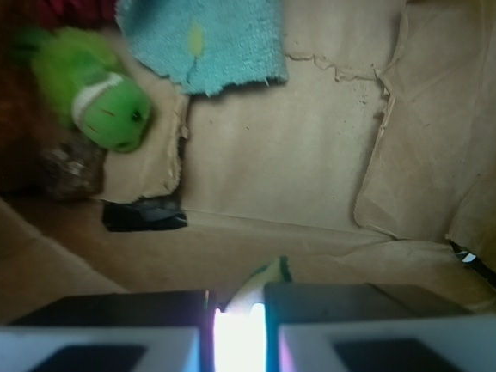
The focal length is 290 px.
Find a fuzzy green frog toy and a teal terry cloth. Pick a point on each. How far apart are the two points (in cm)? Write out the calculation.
Fuzzy green frog toy: pixel (84, 86), depth ≈ 12.0 cm
Teal terry cloth: pixel (239, 32), depth ≈ 12.4 cm
Difference across the image ≈ 7.2 cm
Depth difference = 12.4 - 12.0 = 0.4 cm
Total distance = √(difference across the image² + depth difference²) = √(7.2² + 0.4²) = 7.2 cm
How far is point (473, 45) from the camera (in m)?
0.128
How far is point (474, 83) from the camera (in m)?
0.134
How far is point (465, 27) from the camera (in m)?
0.126
